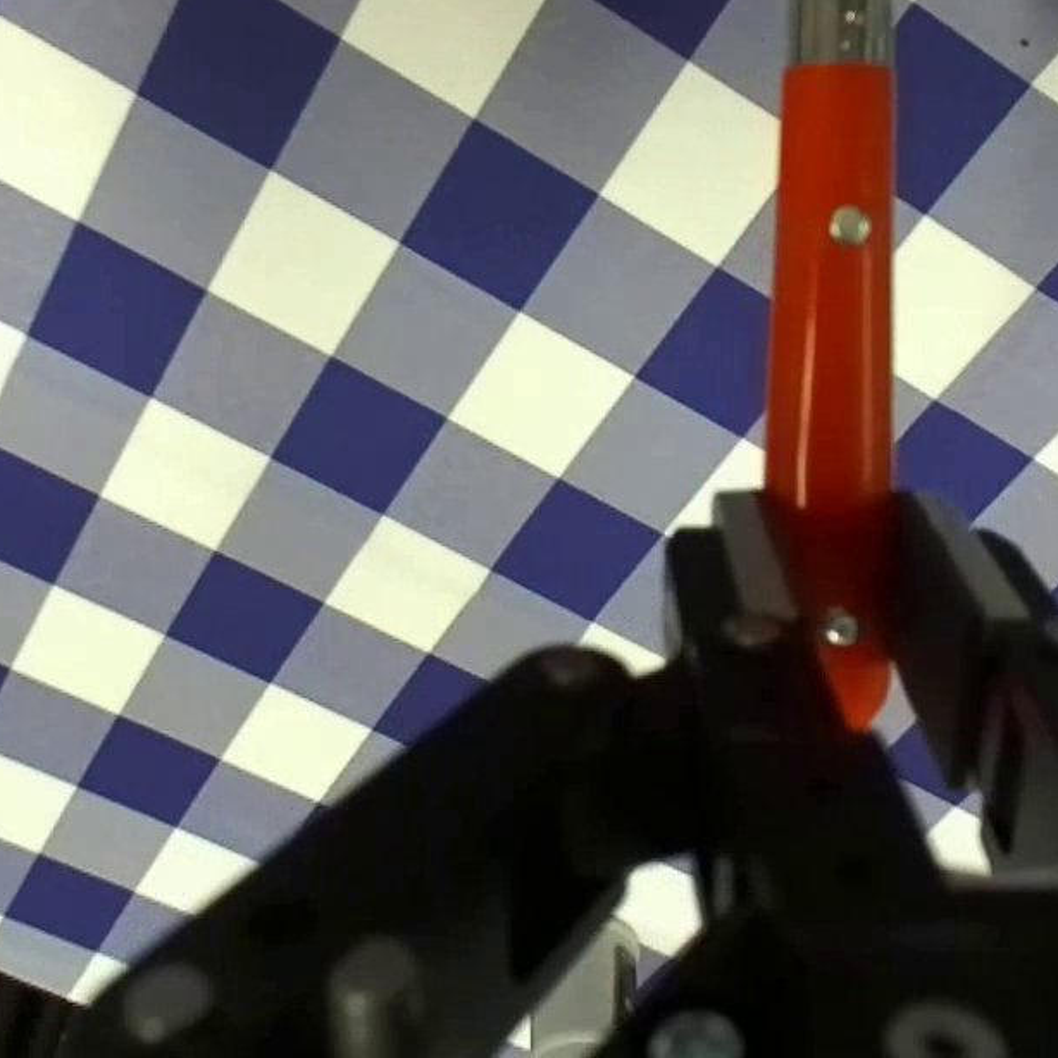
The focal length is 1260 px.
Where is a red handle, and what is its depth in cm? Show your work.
Location: (829, 388)
Edge pixels: (768, 395), (892, 396)
Size in pixels = √((892 − 768)² + (396 − 395)²) = 124 px
Physical size ≈ 1.6 cm
Depth = focal length × physical size ÷ size in pixels = 1260 × 1.6 ÷ 124 = 16.3 cm
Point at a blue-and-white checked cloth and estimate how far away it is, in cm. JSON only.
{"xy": [133, 211], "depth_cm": 36.0}
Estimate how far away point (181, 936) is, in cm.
8.8
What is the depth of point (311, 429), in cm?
39.5
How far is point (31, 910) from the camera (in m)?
0.510
